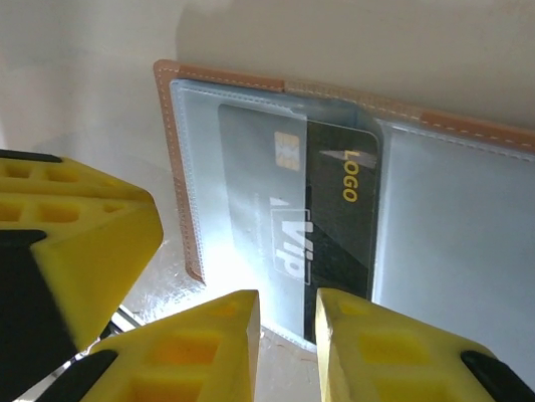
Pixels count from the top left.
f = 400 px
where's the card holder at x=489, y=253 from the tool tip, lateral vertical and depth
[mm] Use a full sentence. The displacement from the fingertips to the card holder at x=489, y=253 in the end-effector frame is 47 mm to the right, 13 mm up and 5 mm forward.
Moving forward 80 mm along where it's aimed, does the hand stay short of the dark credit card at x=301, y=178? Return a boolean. False
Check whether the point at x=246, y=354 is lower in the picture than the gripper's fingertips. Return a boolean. True.
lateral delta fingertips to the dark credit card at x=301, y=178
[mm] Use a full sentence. I need to move sideways to line up with the dark credit card at x=301, y=178, and the move is 4 mm to the right.
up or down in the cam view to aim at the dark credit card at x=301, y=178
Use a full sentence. In image space, the end effector points at the dark credit card at x=301, y=178 after moving up.
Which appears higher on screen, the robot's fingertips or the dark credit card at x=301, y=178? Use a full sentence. The dark credit card at x=301, y=178 is higher in the photo.
